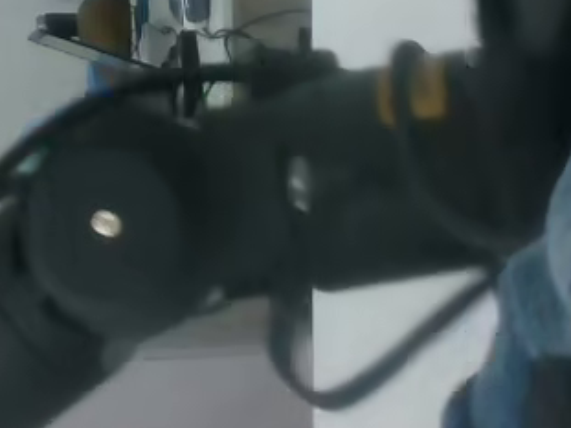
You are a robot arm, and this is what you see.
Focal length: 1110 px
Looking through the camera, point <140, 56> is about 2.6 m away.
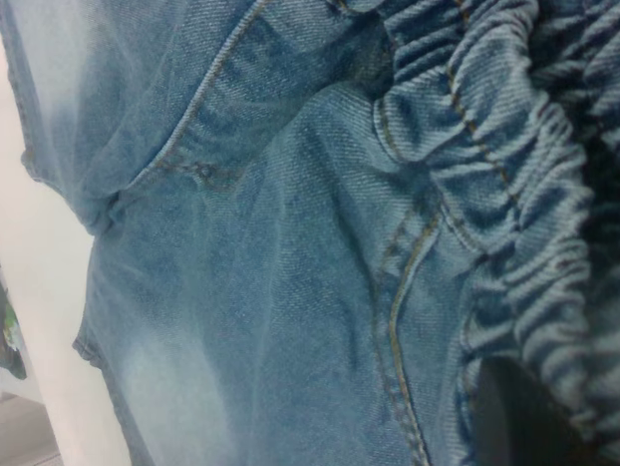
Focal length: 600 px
Looking through the camera, point <593, 376> is about 0.1 m away.
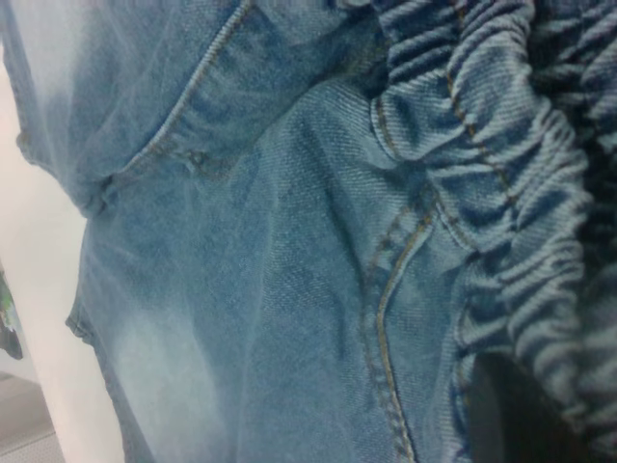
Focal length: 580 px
Looking through the camera, point <549, 421> is about 0.1 m away.
